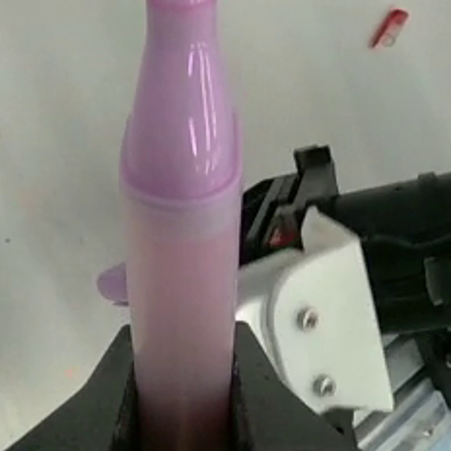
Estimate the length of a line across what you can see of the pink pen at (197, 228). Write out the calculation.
True size ≈ 1.3 cm
Edge pixels: (127, 228), (238, 228)
Apparent size = 238 - 127 = 111 px
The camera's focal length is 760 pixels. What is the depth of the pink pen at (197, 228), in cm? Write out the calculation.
Distance from the camera = focal length * true size / apparent size = 760 * 1.3 / 111 = 8.9 cm
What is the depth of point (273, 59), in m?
0.492
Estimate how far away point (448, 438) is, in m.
0.537
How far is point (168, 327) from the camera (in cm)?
10.1
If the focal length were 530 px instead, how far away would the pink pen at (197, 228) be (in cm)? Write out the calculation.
Distance from the camera = focal length * true size / apparent size = 530 * 1.3 / 111 = 6.2 cm
